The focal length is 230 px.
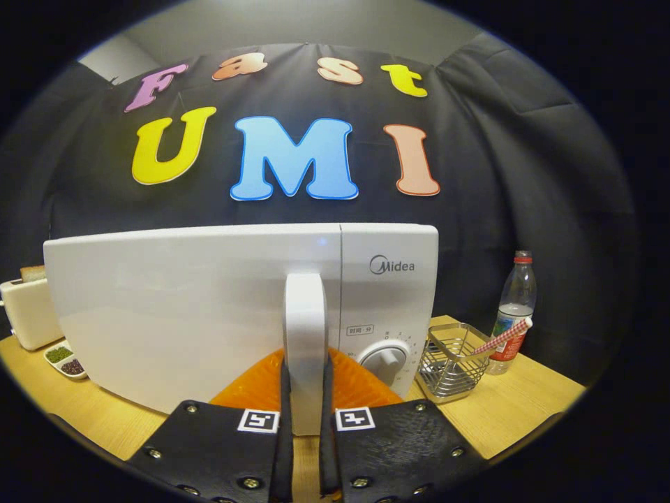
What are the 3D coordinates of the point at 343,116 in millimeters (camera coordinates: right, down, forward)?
(43, -495, 612)

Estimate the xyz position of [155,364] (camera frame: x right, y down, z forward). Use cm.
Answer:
(-12.8, 9.4, 10.8)

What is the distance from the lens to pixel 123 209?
46.9 cm

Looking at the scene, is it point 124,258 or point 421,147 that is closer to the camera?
point 124,258

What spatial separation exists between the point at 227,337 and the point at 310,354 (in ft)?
0.182

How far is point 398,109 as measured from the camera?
0.657 m

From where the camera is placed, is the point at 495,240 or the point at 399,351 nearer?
the point at 399,351

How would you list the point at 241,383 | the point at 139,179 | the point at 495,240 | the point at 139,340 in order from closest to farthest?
1. the point at 241,383
2. the point at 139,340
3. the point at 139,179
4. the point at 495,240

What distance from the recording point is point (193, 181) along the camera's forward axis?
20.57 inches

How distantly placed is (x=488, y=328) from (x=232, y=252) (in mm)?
838

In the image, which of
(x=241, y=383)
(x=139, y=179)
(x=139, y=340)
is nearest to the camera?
(x=241, y=383)

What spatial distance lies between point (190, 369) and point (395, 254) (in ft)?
0.533

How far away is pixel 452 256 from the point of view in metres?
0.648

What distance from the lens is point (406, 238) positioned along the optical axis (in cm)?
13.6

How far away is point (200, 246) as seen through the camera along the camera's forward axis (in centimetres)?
11.1

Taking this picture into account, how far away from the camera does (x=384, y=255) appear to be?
0.133 metres

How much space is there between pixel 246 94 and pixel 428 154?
0.656 metres

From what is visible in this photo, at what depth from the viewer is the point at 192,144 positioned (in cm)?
52.1

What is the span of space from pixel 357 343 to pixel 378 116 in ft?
2.583

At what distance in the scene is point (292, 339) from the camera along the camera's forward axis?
0.324 ft

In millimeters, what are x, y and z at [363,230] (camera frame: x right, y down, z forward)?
(17, -14, 130)

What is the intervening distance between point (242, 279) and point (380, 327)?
0.091 m

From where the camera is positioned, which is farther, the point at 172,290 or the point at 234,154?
the point at 234,154
